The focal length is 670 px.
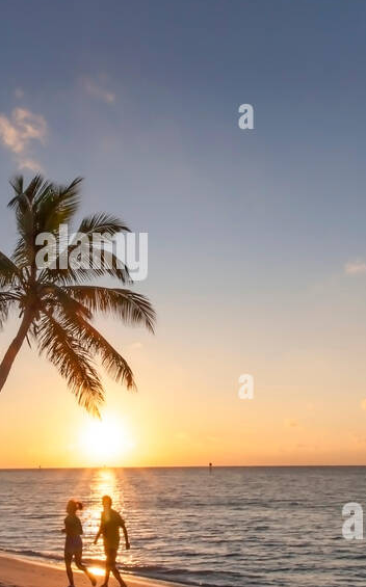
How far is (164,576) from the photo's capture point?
23.2 meters

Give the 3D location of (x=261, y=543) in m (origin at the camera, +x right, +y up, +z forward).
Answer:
(4.01, -13.45, 36.63)

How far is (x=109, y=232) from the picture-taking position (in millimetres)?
17214

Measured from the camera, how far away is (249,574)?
1007 inches

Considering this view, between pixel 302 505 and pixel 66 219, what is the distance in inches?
2306

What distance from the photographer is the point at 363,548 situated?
35335 mm

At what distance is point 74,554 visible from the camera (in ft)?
55.5

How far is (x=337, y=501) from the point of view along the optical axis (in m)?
77.2

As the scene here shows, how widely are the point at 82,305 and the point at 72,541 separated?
6038 millimetres

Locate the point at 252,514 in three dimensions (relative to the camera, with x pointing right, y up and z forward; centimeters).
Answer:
(550, -1860, 5719)

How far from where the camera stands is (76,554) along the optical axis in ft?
55.6

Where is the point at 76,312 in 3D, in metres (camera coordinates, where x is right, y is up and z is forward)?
(-2.67, -0.48, 16.30)

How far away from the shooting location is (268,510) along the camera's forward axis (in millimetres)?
62475

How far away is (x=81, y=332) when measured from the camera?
54.4ft
